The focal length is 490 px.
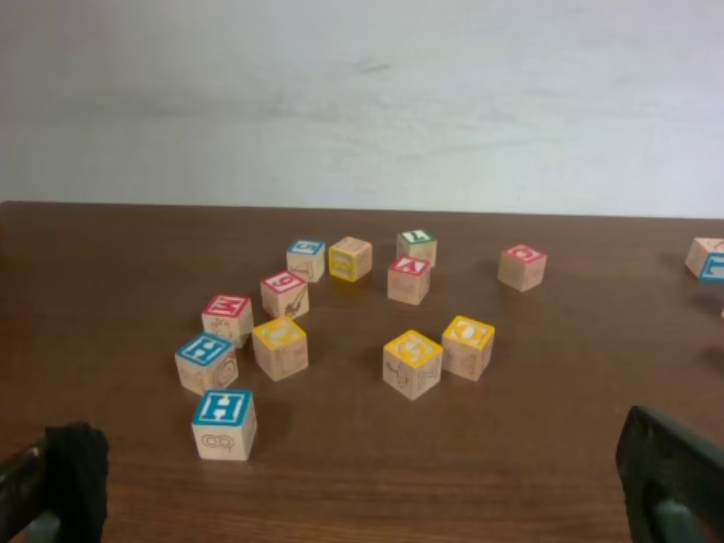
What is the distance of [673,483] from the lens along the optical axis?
7.8 centimetres

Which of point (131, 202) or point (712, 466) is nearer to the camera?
point (712, 466)

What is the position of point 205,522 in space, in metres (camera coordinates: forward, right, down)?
(0.261, -0.085, 0.136)

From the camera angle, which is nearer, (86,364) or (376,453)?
(376,453)

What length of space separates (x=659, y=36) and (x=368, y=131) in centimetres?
32.3

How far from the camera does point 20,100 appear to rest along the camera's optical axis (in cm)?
59.3

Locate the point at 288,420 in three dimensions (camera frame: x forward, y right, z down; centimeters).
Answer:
(32.5, -4.9, 9.9)

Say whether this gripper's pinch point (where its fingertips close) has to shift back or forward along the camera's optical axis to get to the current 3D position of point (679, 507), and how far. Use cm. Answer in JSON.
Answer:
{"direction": "back", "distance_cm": 1.8}

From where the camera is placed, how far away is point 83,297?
45.6cm

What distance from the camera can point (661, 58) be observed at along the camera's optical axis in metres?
0.529

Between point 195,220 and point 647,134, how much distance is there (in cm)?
54.7

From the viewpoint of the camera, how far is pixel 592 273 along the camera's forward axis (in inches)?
19.52

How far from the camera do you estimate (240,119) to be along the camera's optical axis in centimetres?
58.9

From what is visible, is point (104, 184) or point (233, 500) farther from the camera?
point (104, 184)

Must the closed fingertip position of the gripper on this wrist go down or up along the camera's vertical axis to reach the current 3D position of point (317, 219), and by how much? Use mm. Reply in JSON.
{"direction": "up", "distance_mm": 99}

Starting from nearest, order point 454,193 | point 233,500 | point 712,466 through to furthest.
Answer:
point 712,466 < point 233,500 < point 454,193

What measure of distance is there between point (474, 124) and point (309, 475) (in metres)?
0.442

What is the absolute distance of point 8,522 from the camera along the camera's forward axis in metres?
0.067

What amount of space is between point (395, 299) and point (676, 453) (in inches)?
14.77

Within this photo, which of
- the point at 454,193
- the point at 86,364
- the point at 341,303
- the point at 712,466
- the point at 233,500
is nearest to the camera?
the point at 712,466

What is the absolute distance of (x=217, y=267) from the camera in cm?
50.4

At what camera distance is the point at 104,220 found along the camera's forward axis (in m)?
0.608

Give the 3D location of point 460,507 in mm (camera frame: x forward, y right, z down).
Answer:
(270, 54, 130)

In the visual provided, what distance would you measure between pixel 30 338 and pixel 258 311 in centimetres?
19.1

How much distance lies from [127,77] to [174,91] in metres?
0.057

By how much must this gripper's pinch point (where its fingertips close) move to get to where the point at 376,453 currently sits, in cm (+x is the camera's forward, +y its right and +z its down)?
(20.7, 1.2, 7.8)

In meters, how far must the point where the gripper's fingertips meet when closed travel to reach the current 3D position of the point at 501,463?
0.234
